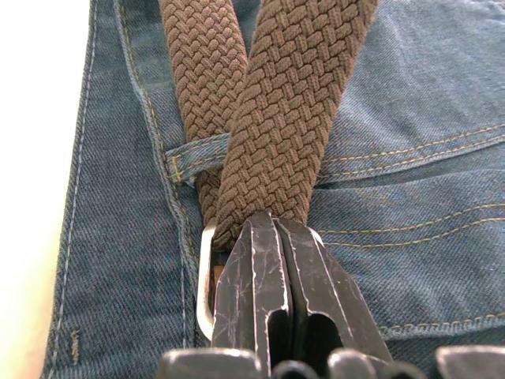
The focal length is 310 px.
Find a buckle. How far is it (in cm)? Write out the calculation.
Location: (205, 279)
Opposite edges: (204, 335), (207, 223)
Size in pixels = √((207 - 204)² + (335 - 223)²) = 112 px
Physical size ≈ 3.3 cm
Depth = focal length · physical size / size in pixels = 310 · 3.3 / 112 = 9.1 cm
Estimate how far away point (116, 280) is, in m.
0.10
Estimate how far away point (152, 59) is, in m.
0.14
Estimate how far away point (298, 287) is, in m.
0.06
